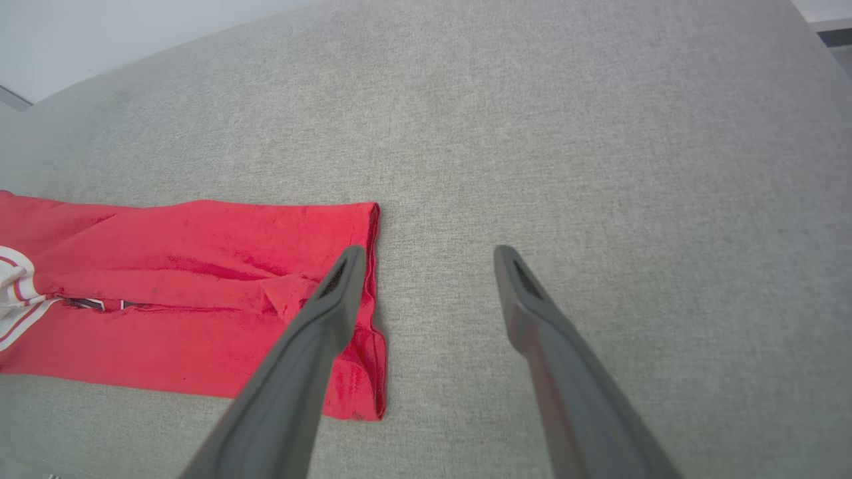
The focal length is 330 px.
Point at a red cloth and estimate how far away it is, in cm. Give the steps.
Pixel: (211, 267)
Edges: (189, 393), (195, 201)
Size in pixels = √((195 − 189)² + (393 − 201)²) = 192 px
Real size ≈ 14.1 cm
Depth = focal length × real size / size in pixels = 330 × 14.1 / 192 = 24.2 cm
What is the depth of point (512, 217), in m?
0.205
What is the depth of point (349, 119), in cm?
26.5
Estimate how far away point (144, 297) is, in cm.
23.4
